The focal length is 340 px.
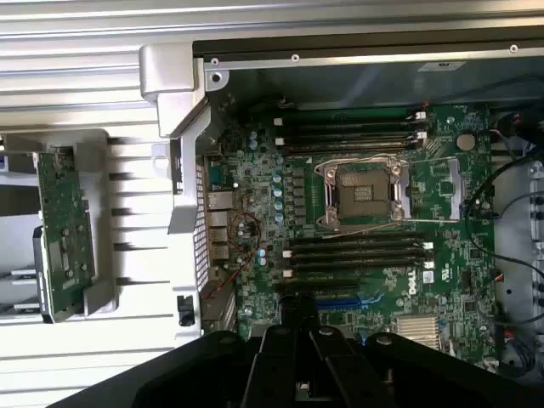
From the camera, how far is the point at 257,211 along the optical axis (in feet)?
1.174

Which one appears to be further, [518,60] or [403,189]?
[403,189]

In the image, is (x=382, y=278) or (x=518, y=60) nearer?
(x=518, y=60)

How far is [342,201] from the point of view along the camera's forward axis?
1.167 feet

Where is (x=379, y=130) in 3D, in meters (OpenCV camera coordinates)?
(0.115, -0.082, 0.354)

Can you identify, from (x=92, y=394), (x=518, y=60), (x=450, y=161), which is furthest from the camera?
(x=450, y=161)

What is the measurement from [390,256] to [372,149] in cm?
11.6

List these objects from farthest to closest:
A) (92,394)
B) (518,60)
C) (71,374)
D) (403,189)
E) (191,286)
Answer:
1. (71,374)
2. (403,189)
3. (518,60)
4. (191,286)
5. (92,394)

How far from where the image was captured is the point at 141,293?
0.375 m

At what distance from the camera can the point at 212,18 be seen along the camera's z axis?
366mm

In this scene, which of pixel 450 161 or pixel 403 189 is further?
pixel 403 189

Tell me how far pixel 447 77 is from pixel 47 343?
49.0cm

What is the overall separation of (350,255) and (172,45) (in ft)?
0.848

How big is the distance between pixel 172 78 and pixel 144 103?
185 mm

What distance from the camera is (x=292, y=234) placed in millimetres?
358

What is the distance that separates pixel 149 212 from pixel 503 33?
34.5cm

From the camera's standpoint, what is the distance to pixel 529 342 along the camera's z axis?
0.351 meters

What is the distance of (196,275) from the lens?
211mm

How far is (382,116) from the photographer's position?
0.354 metres

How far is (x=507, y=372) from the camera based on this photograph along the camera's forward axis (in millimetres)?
359

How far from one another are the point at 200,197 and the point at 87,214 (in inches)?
6.15

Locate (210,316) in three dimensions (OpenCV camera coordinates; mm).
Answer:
(-47, 83, 256)

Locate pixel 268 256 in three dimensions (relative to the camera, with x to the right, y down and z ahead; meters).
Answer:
(-0.003, 0.052, 0.359)
